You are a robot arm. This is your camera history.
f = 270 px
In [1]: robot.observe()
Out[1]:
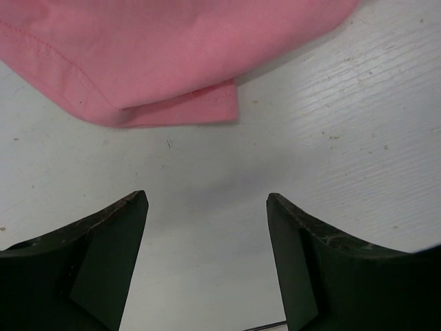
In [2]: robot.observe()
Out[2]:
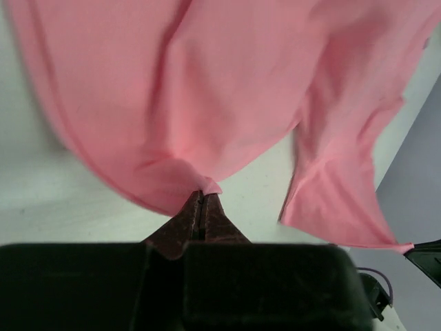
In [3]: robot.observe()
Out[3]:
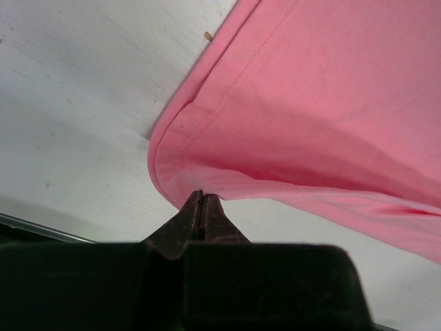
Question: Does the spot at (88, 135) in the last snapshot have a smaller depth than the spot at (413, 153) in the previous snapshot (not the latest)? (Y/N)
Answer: Y

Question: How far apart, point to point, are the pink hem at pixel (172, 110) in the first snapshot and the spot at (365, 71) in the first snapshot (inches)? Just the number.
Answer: 4.7

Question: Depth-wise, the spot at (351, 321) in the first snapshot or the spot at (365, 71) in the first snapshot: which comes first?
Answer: spot at (351, 321) in the first snapshot

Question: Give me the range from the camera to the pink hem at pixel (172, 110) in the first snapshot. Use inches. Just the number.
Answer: 6.9

